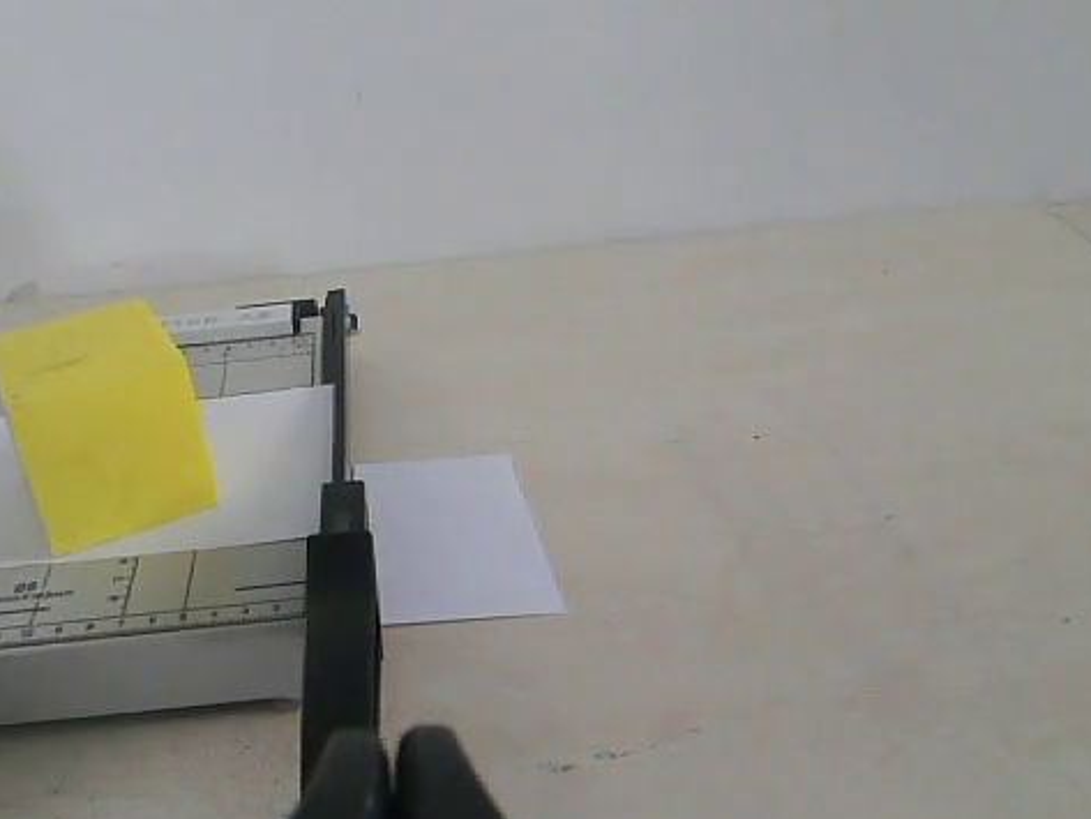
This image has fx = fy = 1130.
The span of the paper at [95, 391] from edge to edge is 2.4 inches.
